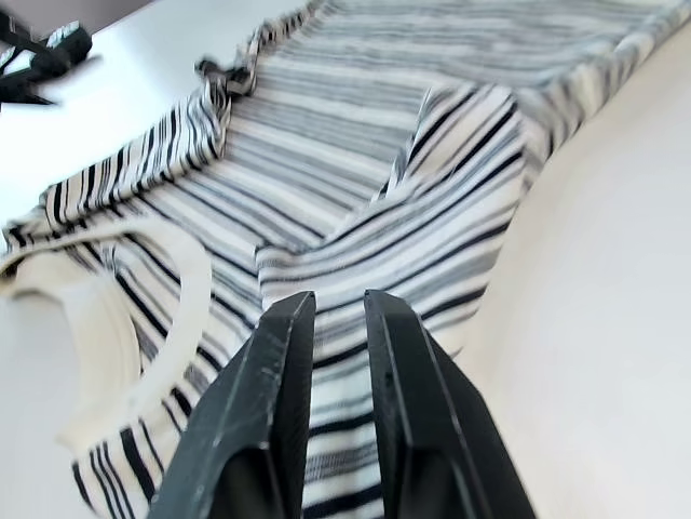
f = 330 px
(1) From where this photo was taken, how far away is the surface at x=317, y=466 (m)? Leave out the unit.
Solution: 0.099
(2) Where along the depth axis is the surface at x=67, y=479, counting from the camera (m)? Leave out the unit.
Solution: 0.134
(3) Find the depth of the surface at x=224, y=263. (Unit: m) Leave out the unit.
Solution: 0.178
